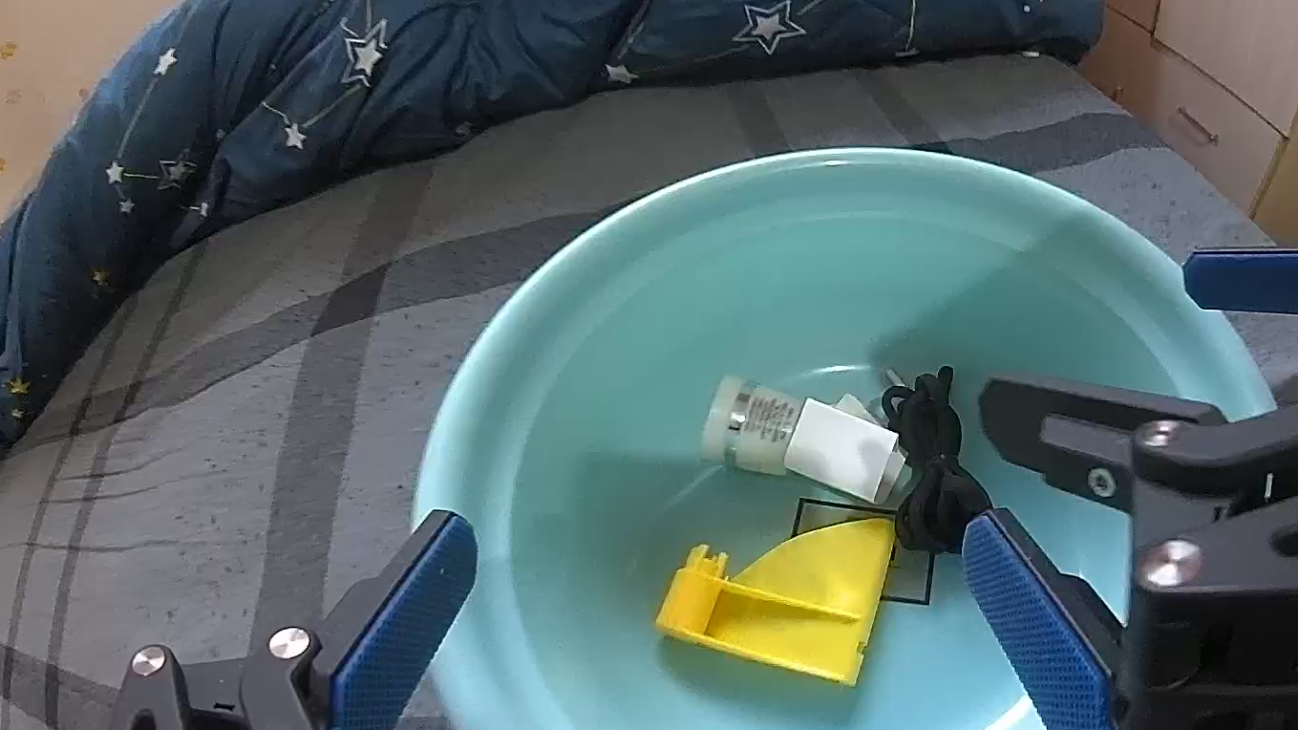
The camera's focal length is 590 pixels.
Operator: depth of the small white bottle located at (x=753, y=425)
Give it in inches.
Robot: 9.0 inches
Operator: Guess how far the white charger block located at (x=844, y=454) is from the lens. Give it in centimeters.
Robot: 21.4 centimeters
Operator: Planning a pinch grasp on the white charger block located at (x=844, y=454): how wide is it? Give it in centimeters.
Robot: 3.0 centimeters
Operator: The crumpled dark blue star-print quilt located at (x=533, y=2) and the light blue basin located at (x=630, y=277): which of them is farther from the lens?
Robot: The crumpled dark blue star-print quilt
